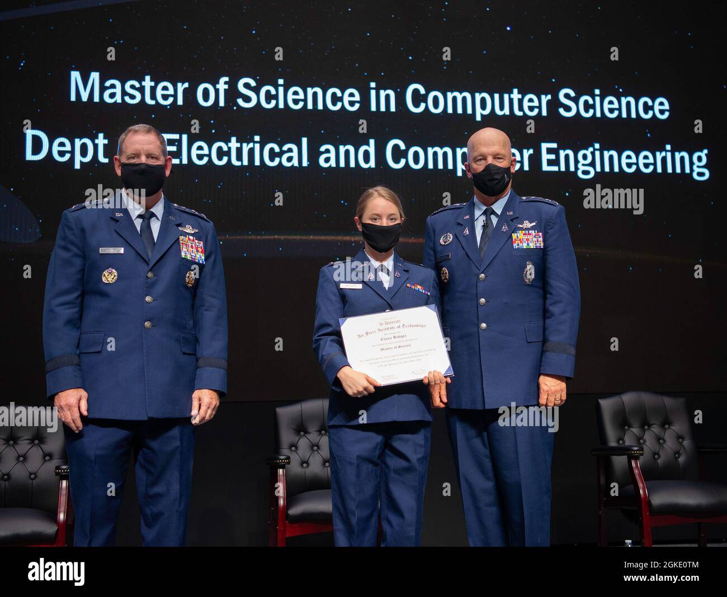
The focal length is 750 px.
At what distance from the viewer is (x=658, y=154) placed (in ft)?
15.0

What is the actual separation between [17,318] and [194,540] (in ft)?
5.21

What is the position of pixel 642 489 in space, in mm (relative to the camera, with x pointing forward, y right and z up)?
(3695, 1380, -947)

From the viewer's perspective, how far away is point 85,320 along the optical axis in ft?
8.15

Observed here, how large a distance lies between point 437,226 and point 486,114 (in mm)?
1843

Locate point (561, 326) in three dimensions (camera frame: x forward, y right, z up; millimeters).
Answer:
(2609, 693, -98)

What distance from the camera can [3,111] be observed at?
4.13 metres

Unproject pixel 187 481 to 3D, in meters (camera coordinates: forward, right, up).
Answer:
(2.50, -0.59, -0.61)

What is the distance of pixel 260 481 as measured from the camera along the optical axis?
14.3 feet

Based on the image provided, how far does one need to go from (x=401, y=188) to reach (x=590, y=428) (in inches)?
73.3

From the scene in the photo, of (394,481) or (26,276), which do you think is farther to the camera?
(26,276)

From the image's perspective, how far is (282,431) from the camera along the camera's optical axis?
4121mm

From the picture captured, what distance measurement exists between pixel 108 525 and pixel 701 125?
4.10 meters

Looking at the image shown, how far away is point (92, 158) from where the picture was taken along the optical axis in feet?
13.7

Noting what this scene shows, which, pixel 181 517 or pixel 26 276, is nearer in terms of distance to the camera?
pixel 181 517

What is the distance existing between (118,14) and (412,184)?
1944 mm

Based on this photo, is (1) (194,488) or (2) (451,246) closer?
(2) (451,246)

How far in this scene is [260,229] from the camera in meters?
4.29

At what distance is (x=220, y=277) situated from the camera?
8.76ft

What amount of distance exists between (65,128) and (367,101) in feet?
5.63

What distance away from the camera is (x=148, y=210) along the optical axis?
2613 mm
